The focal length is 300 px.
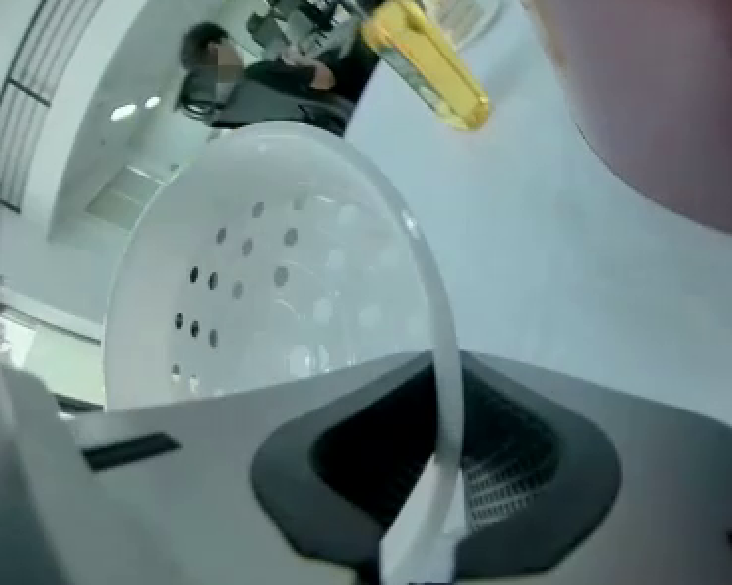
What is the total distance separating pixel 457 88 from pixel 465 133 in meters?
0.053

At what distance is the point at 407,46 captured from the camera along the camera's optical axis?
7.61 inches

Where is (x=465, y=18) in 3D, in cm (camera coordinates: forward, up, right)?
(28.0, 36.8, 11.4)

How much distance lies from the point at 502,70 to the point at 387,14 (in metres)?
0.158

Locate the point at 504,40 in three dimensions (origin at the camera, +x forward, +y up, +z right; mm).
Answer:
(248, 300, 153)

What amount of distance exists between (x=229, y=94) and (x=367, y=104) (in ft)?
2.832

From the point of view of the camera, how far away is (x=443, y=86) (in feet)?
0.746

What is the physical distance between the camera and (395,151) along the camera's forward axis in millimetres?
356

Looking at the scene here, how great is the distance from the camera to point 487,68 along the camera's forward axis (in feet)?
0.862

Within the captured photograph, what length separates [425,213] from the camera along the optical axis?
0.294m

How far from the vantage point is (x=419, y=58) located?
0.667 feet

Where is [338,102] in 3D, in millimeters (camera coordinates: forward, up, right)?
(1173, 820, -164)

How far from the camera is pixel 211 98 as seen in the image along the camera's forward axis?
0.991 metres

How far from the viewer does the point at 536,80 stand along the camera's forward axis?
0.210m

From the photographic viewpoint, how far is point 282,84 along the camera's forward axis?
3.285 feet
